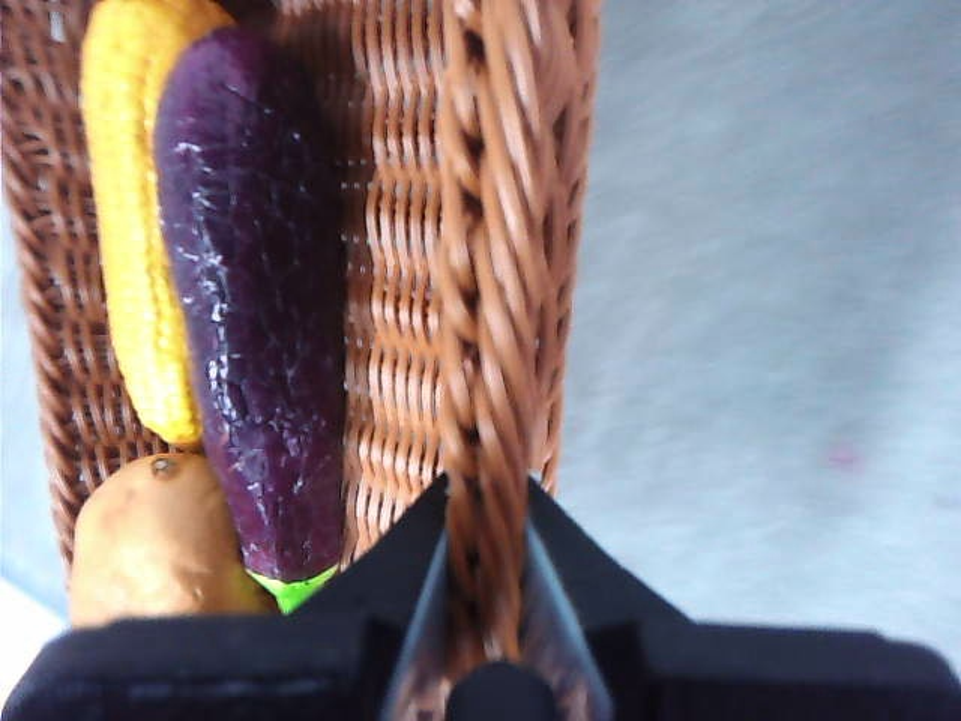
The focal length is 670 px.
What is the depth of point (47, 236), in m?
0.219
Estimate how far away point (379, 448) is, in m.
0.187
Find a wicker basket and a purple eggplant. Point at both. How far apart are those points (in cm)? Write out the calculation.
Wicker basket: at (455, 101), depth ~ 9.9 cm
Purple eggplant: at (248, 202), depth ~ 16.1 cm
Difference in the image plane ~ 5.3 cm
Depth difference = 16.1 - 9.9 = 6.2 cm
Total distance = sqrt(difference in the image plane**2 + depth difference**2) = sqrt(5.3**2 + 6.2**2) = 8.2 cm
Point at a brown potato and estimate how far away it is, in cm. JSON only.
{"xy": [155, 544], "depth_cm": 19.0}
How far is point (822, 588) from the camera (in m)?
0.268
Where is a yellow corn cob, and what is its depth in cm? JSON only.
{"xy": [135, 41], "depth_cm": 17.6}
